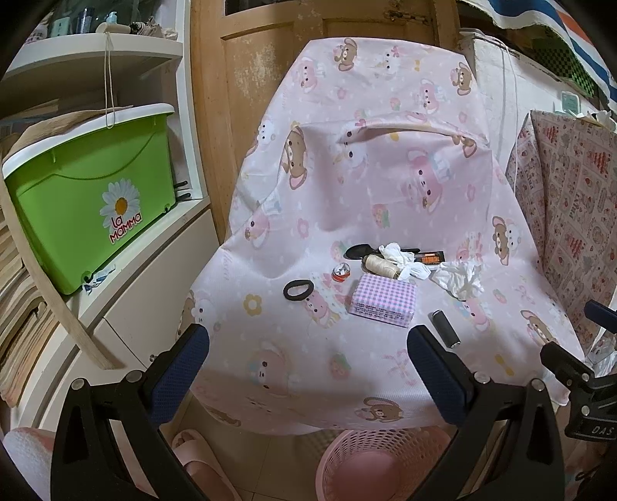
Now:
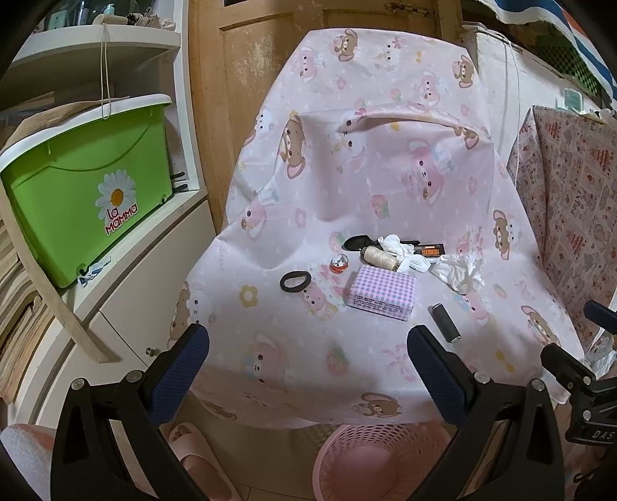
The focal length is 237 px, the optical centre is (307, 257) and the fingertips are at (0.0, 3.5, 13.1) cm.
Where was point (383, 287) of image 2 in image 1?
[384, 295]
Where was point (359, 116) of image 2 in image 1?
[359, 127]
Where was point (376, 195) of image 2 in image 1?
[376, 204]
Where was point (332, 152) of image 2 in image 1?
[334, 163]
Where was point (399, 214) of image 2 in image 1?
[399, 223]
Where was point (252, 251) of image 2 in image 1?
[256, 261]
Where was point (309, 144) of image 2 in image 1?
[311, 156]
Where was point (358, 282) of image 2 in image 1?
[360, 290]
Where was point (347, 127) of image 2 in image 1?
[348, 138]
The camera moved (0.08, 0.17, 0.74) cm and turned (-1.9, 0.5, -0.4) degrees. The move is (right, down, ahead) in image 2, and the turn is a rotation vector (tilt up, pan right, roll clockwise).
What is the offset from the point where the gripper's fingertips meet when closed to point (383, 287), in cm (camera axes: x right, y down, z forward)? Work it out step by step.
Same point in image 1: (384, 295)
Lens distortion: small
With the camera's turn undone = (384, 295) rotated by (1.9, -0.5, 0.4) degrees = (381, 287)
Shift in x = 381 - 383 = -2 px, too small to triangulate
Depth ≈ 24.9 cm
Right of the camera ≈ 8.4 cm
Down from the camera ≈ 3.4 cm
From the fingertips = (right, down, depth) - fingertips = (8.4, 3.4, 24.9) - (0.0, 3.5, 13.1) = (8.4, -0.1, 11.8) cm
Between the fingers? no
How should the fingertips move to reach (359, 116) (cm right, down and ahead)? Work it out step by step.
Same point in image 1: (359, 127)
Lens distortion: too large to triangulate
Depth ≈ 24.2 cm
Right of the camera ≈ 6.2 cm
Down from the camera ≈ -16.7 cm
From the fingertips = (right, down, depth) - fingertips = (6.2, -16.7, 24.2) - (0.0, 3.5, 13.1) = (6.2, -20.2, 11.1) cm
Between the fingers? no
